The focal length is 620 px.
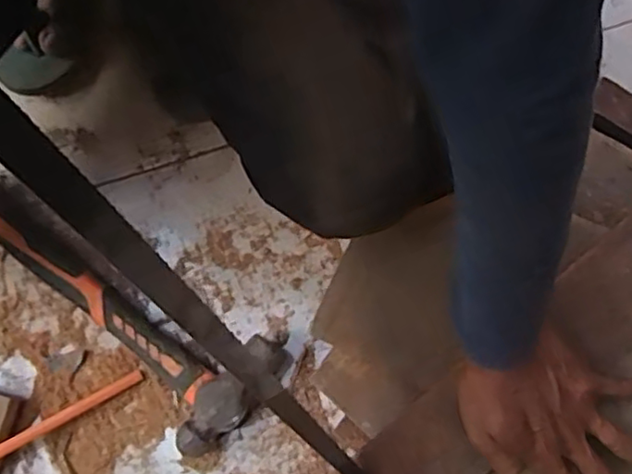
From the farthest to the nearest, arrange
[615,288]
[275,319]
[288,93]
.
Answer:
[275,319]
[615,288]
[288,93]

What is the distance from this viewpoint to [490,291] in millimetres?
362

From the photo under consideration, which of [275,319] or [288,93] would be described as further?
[275,319]

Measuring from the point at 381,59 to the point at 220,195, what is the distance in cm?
29.2

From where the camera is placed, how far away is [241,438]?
0.57 m

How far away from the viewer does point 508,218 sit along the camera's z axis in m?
0.32

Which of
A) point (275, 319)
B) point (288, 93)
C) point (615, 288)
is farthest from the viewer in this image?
point (275, 319)

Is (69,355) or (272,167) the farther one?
(69,355)

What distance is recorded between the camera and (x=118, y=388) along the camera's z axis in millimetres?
600

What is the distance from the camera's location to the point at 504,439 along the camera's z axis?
408 mm

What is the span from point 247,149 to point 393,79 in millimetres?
108

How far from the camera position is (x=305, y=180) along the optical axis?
15.73 inches

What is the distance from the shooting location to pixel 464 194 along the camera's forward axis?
13.26 inches

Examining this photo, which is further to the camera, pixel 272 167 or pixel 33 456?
pixel 33 456

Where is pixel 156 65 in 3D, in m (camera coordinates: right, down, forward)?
(-0.148, -0.164, 0.636)

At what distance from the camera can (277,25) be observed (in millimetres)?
391

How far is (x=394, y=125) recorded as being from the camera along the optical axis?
0.39 meters

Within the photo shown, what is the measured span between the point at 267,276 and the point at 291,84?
253mm

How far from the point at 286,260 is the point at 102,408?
0.707 ft

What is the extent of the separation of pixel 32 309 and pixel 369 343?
340 mm

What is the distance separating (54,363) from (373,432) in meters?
0.32

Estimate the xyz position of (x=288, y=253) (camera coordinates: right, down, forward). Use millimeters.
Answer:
(-23, 16, 610)

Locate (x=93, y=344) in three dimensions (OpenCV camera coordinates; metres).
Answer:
(-0.204, 0.103, 0.617)
